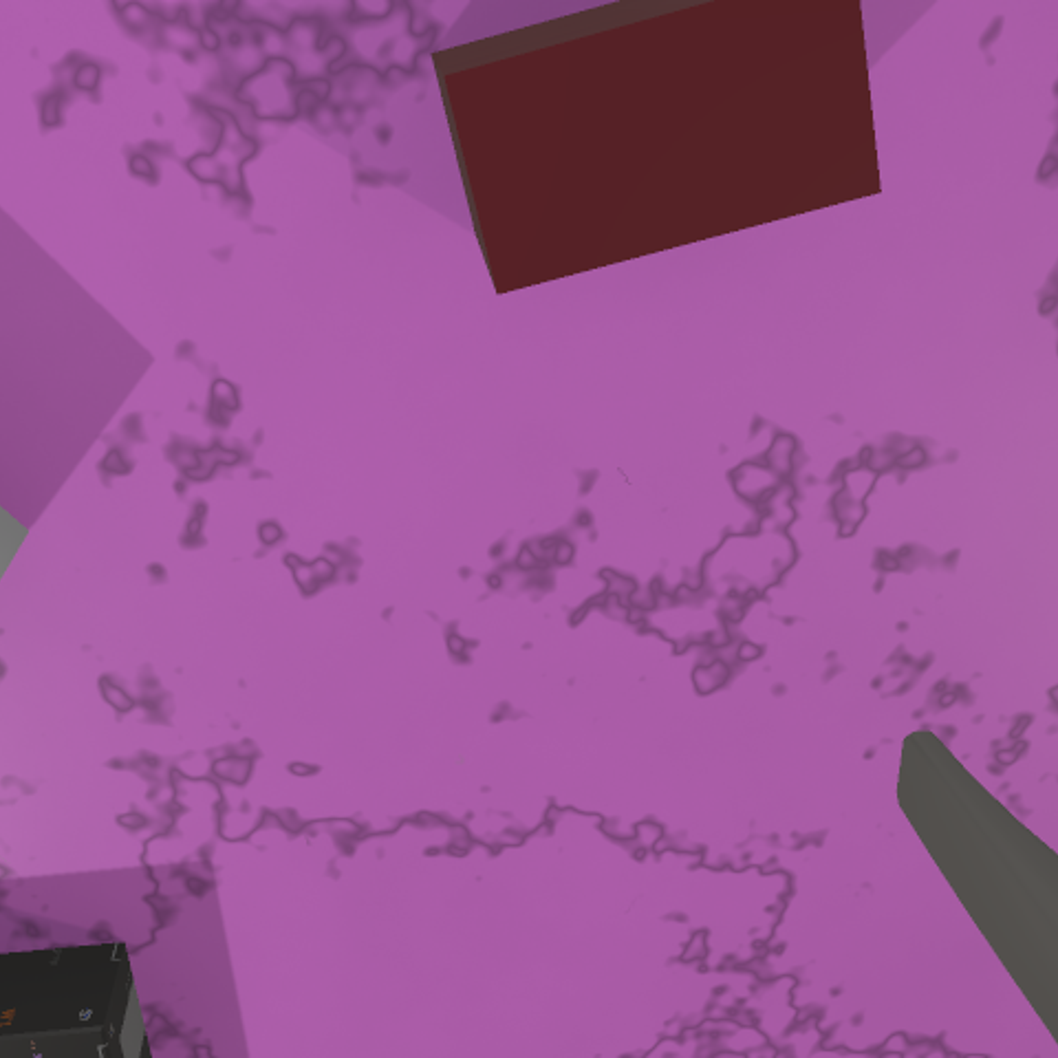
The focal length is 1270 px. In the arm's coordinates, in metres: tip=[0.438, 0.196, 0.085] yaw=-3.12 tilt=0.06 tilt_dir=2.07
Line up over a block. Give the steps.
Block: at (655, 128)
Spot straight below the gripper: (404, 390)
Offset right in the image ≈ 0.040 m
Offset up in the image ≈ 0.057 m
Image right, in the arm's axes = (cos(yaw), sin(yaw)) = (cos(-3.12), sin(-3.12)) = (-1.000, -0.022)
Image up, in the arm's axes = (-sin(yaw), cos(yaw)) = (0.022, -1.000)
Move = offset right * image right + offset up * image up = 0.040 * (-1.000, -0.022) + 0.057 * (0.022, -1.000) = (-0.039, -0.058) m
Target = tip + move = (0.438, 0.196) + (-0.039, -0.058) = (0.399, 0.138) m
Length of the move = sqrt((-0.039)^2 + (-0.058)^2) = 0.070 m
Lined up already (within 0.02 m)? 0.070 >= 0.02, so no
